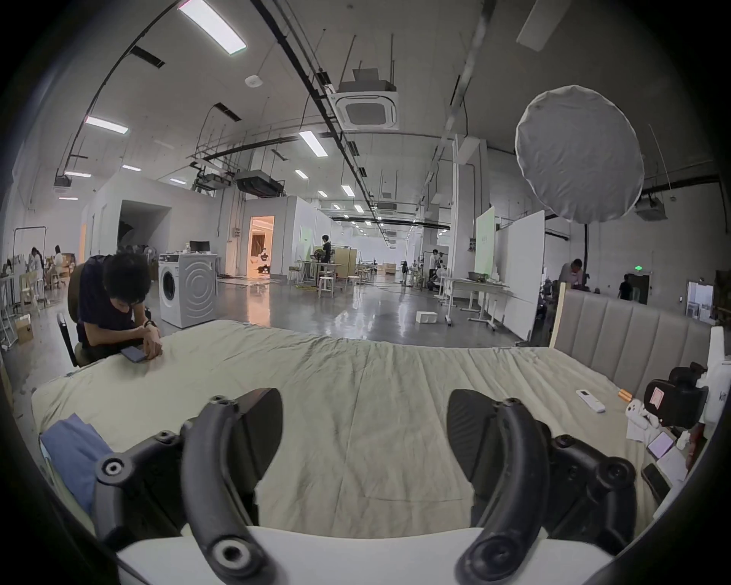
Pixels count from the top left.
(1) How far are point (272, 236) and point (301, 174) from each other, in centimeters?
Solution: Approximately 257.7 centimeters.
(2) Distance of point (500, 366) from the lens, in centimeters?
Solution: Approximately 75.8 centimeters.
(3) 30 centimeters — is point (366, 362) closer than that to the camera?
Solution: Nope.
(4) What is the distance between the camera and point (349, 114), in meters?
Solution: Approximately 2.680 meters.
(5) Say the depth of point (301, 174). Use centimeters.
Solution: Approximately 700.9 centimeters.
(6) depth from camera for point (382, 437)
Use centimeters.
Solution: Approximately 40.3 centimeters.
